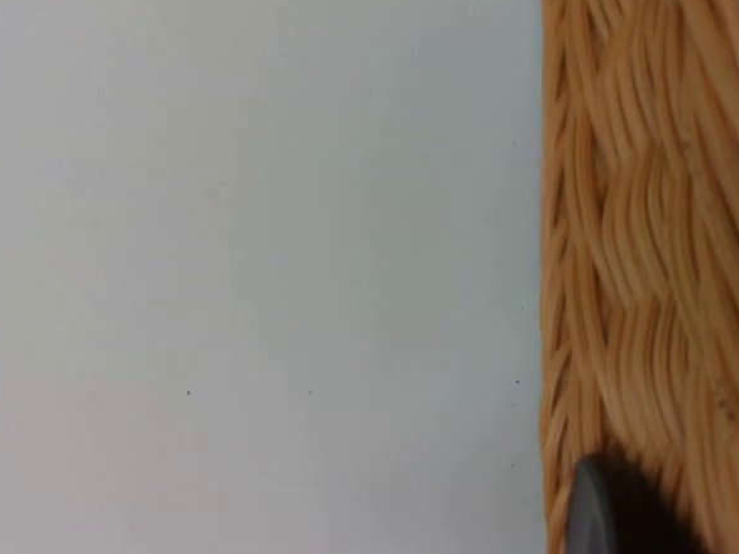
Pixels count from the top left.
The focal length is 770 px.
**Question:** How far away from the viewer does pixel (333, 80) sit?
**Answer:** 242 mm.

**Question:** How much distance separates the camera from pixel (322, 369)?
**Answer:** 235 mm.

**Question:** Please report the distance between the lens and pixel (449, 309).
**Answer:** 248 mm.

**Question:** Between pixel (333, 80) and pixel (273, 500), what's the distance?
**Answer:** 128 mm.

